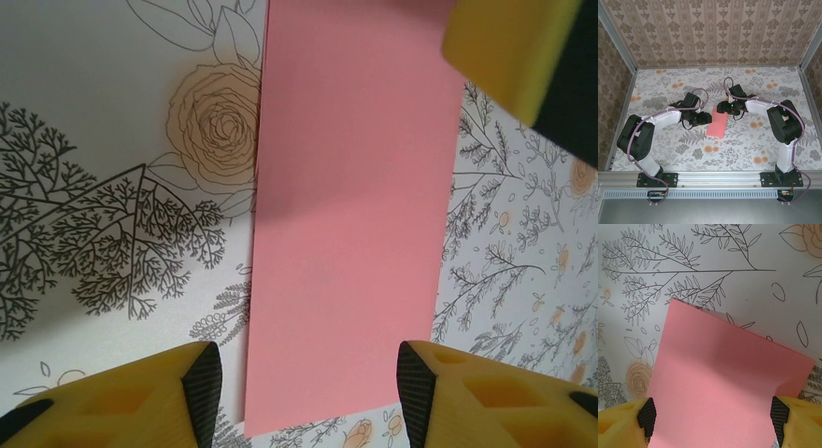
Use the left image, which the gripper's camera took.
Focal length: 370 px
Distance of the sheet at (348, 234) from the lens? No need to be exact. 0.15 metres
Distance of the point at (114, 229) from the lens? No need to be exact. 0.11 metres
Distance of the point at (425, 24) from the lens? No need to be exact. 0.15 metres
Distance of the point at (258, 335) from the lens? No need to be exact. 0.14 metres
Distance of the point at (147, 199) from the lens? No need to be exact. 0.11 metres
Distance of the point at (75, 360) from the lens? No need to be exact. 0.11 metres
